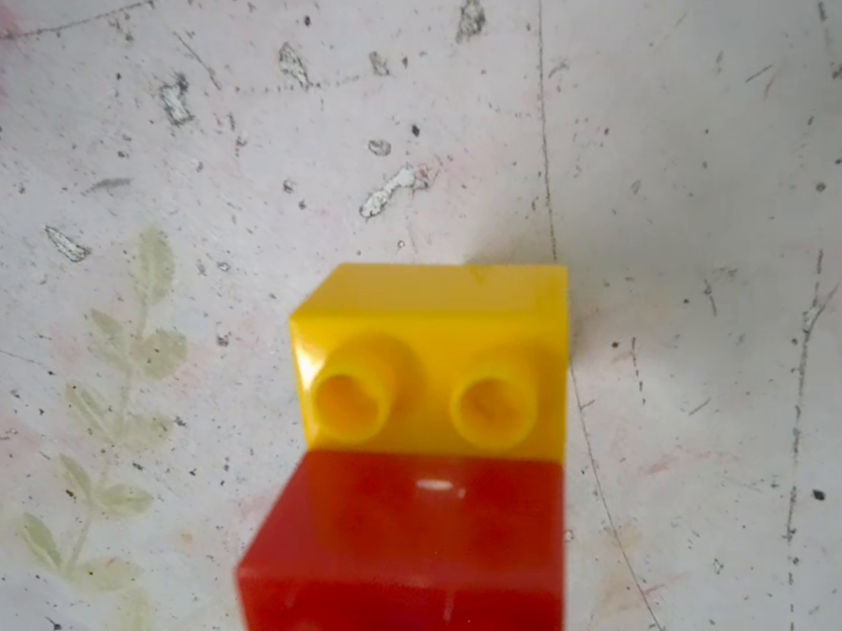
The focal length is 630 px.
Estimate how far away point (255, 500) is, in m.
0.234
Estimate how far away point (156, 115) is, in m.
0.185
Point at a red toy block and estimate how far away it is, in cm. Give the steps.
Position in the image: (400, 566)
Edge pixels: (239, 587), (562, 604)
Size in pixels = √((562 − 239)² + (604 − 587)²) = 323 px
Real size ≈ 3.1 cm
Distance from the camera = focal length × real size / size in pixels = 630 × 3.1 / 323 = 6.0 cm
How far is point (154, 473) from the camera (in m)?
0.237
